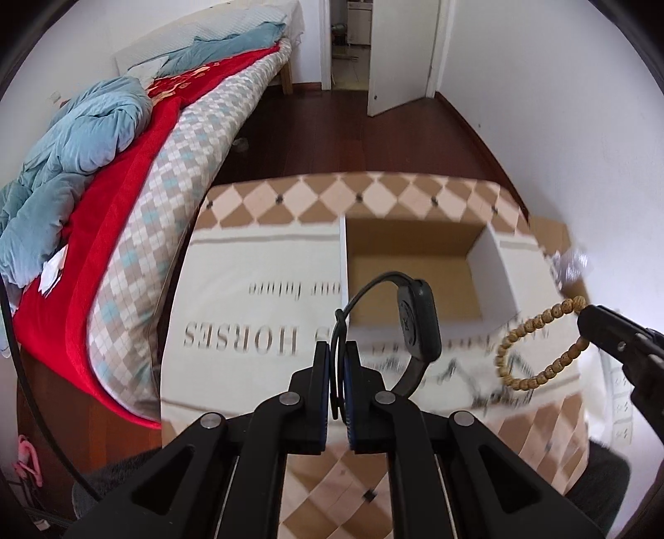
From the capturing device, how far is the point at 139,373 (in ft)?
0.884

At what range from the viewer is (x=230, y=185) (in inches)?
15.46

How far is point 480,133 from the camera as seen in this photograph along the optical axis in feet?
3.813

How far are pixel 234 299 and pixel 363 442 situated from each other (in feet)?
0.877

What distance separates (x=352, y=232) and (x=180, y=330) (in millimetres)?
242

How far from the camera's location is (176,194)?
1.297ft

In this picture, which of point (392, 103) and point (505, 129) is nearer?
point (505, 129)

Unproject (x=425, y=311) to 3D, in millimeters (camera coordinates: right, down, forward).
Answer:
(39, 12, 102)

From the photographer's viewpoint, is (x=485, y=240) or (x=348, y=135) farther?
(x=348, y=135)

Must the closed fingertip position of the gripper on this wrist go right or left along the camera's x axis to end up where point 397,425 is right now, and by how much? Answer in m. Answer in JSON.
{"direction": "right", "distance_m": 0.018}

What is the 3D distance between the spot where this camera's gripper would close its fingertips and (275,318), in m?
0.166

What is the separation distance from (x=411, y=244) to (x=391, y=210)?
0.281 ft

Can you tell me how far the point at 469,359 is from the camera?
0.838 ft

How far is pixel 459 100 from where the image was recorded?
51.21 inches

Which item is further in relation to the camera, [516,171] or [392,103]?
[392,103]

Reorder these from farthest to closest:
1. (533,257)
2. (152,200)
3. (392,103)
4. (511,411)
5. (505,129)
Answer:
(392,103) → (505,129) → (152,200) → (533,257) → (511,411)

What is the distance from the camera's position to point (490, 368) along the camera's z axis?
0.248 meters

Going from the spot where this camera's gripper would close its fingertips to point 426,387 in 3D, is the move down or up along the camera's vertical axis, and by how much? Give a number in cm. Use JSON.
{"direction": "down", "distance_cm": 7.9}

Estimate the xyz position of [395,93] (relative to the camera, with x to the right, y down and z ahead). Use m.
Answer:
(0.424, -1.294, 1.359)

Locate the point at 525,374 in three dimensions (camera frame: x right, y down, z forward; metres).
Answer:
(0.242, 0.118, 0.240)

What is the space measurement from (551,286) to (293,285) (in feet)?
1.303

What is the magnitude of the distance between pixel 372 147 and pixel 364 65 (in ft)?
6.621

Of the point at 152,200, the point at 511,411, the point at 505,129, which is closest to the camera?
the point at 511,411

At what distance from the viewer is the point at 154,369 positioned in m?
0.292

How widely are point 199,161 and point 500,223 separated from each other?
23.79 inches

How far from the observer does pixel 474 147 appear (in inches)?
49.34

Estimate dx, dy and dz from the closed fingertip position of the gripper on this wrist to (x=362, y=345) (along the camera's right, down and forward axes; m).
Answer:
(0.030, 0.032, 0.130)
